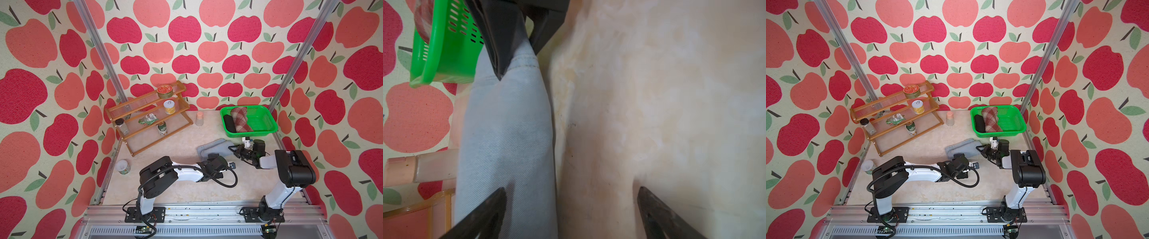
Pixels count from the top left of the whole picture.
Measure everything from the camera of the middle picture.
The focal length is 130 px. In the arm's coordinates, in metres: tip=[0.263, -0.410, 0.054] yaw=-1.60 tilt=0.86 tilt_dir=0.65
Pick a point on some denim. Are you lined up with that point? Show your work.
Denim: pixel (507, 128)
Spot straight below the gripper: (596, 180)
Error right in the image ≈ -0.048 m
Error up in the image ≈ 0.044 m
Image right, in the arm's axes = (cos(yaw), sin(yaw)) = (cos(-1.60), sin(-1.60)) = (-0.029, -1.000)
Image up, in the arm's axes = (-sin(yaw), cos(yaw)) = (1.000, -0.029)
Move = error right * image right + error up * image up = -0.048 * (-0.029, -1.000) + 0.044 * (1.000, -0.029) = (0.045, 0.047) m
New position = tip + move = (0.263, -0.410) + (0.045, 0.047) = (0.308, -0.363) m
Distance to move = sqrt(0.045^2 + 0.047^2) = 0.065 m
Lined up (within 0.02 m)? 0.065 >= 0.02, so no
